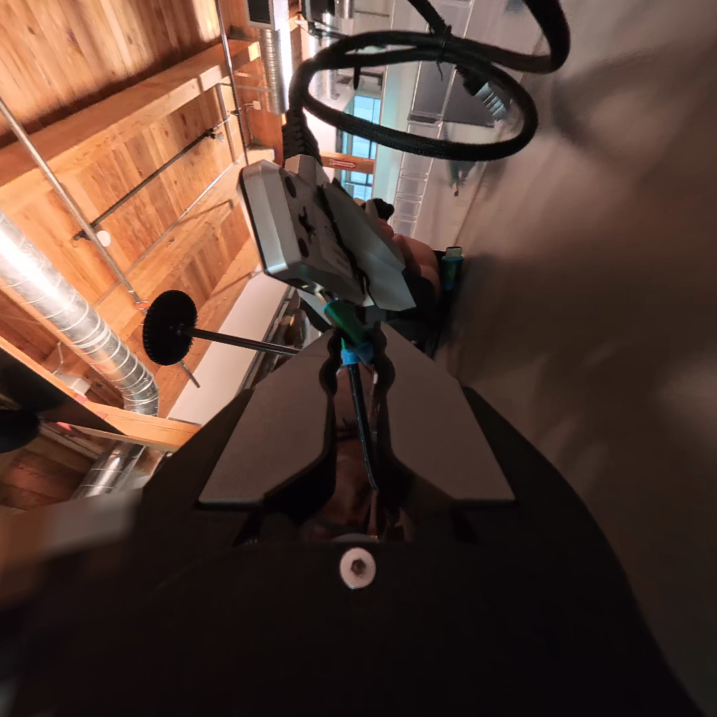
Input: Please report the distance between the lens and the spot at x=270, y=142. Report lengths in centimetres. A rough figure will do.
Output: Approx. 490 cm
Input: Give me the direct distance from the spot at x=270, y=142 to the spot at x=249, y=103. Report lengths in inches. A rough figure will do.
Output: Approx. 23 in
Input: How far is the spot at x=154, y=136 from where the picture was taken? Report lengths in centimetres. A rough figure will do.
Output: Approx. 310 cm
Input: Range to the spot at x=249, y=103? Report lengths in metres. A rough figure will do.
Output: Approx. 4.38 m
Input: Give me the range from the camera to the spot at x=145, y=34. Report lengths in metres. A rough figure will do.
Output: Approx. 2.79 m
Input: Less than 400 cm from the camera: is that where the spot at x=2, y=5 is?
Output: Yes
